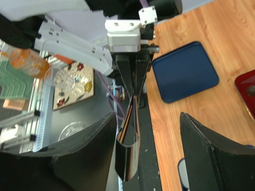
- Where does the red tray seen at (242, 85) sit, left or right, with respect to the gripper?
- right
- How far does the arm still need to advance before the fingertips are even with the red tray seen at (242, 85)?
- roughly 0.246 m
